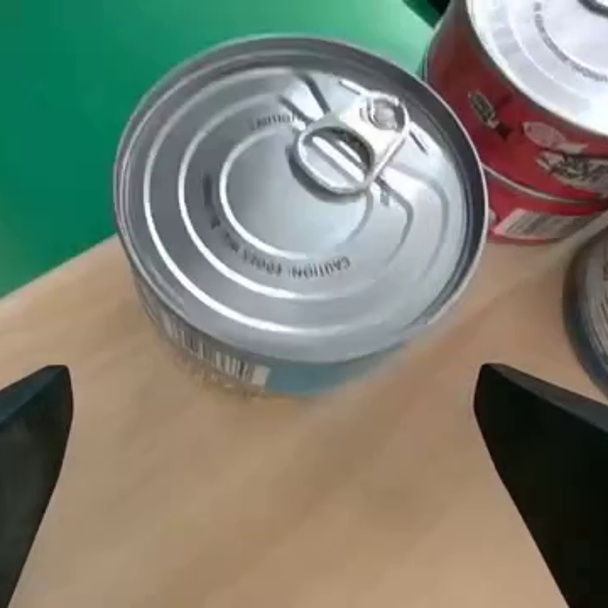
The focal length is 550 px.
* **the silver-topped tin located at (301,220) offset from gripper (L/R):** 4 mm to the right
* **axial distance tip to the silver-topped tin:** 28 mm
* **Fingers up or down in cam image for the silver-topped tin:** up
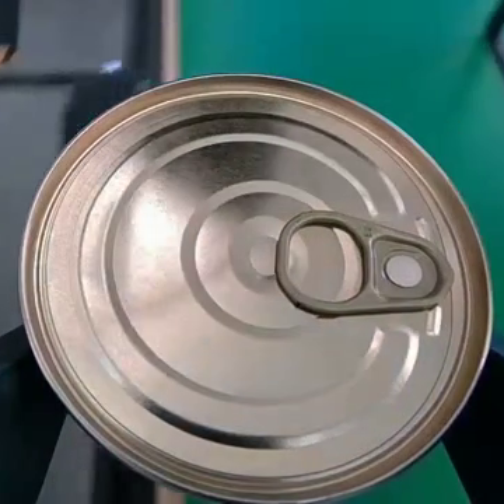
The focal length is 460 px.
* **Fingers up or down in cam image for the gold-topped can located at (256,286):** up
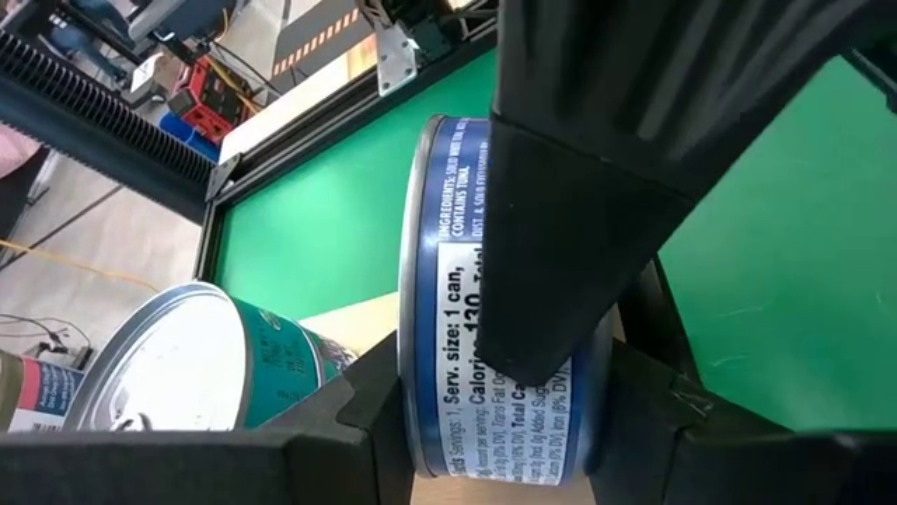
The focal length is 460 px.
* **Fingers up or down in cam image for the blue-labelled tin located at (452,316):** up
